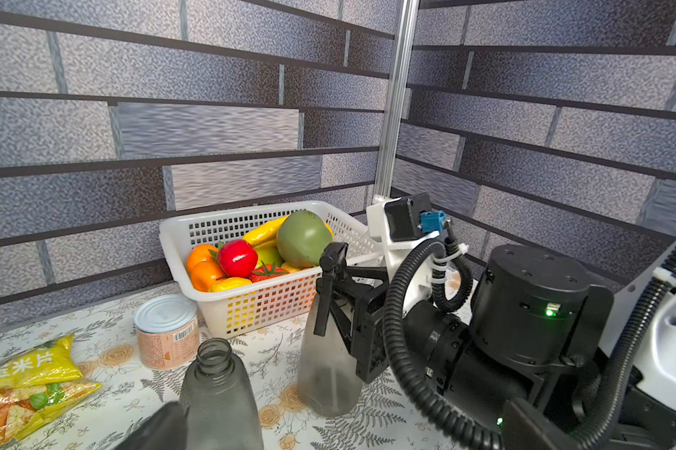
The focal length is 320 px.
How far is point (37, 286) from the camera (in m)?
0.504
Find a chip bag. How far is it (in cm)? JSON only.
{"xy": [13, 396], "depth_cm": 32.7}
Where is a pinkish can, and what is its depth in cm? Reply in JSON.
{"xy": [167, 314], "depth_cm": 43.3}
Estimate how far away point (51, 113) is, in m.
0.452
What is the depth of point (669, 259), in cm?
18.8
